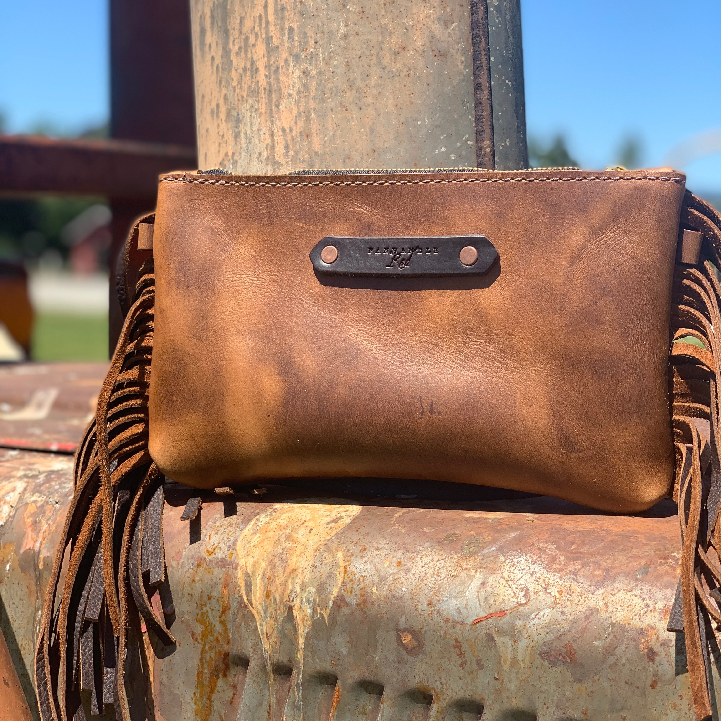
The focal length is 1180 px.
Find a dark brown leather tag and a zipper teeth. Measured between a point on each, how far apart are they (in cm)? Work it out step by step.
Dark brown leather tag: at (404, 255), depth ≈ 56.7 cm
Zipper teeth: at (409, 171), depth ≈ 56.7 cm
Gap across the image ≈ 4.1 cm
Depth gap = 56.7 − 56.7 = 0.0 cm
Straight-line distance = √(gap across the image² + depth gap²) = √(4.1² + 0.0²) = 4.1 cm
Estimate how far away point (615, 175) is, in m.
0.536
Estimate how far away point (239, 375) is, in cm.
58.9
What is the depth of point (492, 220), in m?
0.555
